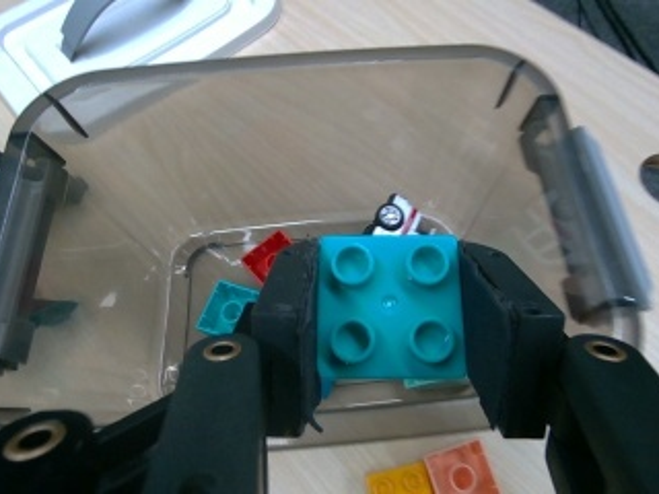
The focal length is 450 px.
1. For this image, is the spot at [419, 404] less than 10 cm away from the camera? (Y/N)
N.
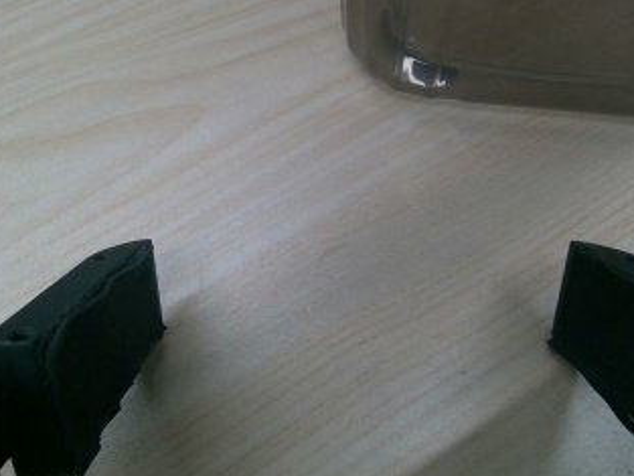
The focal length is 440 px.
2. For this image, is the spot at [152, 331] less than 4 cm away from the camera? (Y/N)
N.
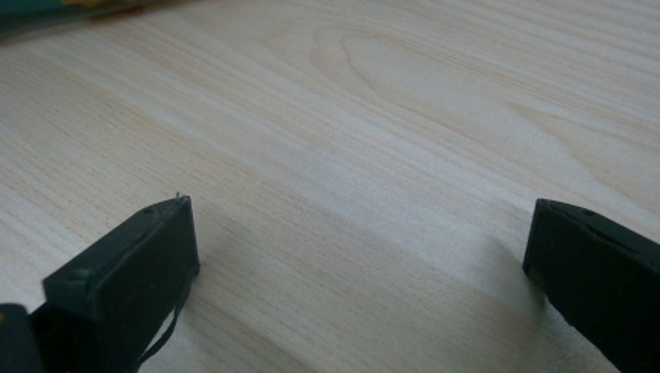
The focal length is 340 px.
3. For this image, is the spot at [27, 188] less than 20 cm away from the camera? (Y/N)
Y.
